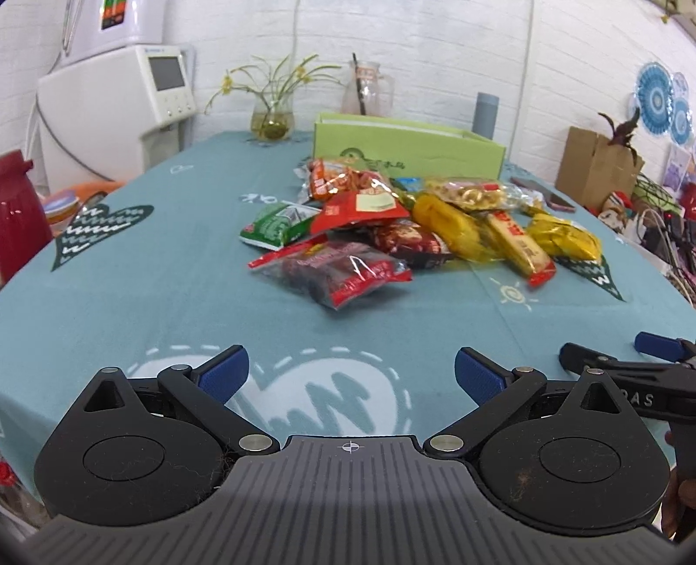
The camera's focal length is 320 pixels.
(1) Can the camera see the green box right now? Reply YES or NO.
Solution: YES
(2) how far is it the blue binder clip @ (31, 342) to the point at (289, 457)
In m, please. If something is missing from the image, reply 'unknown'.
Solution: unknown
(3) Locate a dark red-trimmed packet and estimate the distance from the camera (m). If something is missing from the image, reply 'unknown'.
Solution: (335, 272), 0.210 m
